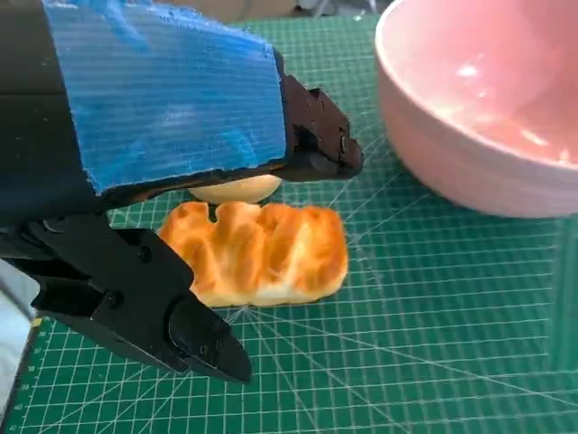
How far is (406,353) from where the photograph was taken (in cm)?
20.3

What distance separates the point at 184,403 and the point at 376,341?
0.368ft

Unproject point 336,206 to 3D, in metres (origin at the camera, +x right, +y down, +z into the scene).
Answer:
(0.036, -0.009, 0.261)

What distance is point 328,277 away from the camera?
19.5cm

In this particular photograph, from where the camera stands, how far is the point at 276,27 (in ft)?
1.315

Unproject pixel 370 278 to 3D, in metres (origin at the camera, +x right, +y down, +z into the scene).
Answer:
(0.054, 0.038, 0.229)

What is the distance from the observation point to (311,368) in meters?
0.199

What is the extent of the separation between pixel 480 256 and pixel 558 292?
4.9cm

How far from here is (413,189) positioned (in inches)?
10.57

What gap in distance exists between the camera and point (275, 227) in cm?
20.2

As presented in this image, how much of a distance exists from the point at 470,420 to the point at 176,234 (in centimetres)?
18.7

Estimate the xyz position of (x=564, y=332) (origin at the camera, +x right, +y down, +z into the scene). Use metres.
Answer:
(0.163, 0.067, 0.207)

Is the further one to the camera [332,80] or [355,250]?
[332,80]

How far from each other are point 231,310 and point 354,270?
0.270ft

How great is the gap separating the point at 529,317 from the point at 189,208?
216 millimetres

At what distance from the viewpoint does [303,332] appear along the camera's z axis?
210 mm

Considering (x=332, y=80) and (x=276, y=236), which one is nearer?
(x=276, y=236)

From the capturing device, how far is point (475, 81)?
0.295m

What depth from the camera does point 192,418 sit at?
0.186m

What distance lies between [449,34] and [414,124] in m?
0.133

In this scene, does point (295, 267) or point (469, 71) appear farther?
point (469, 71)
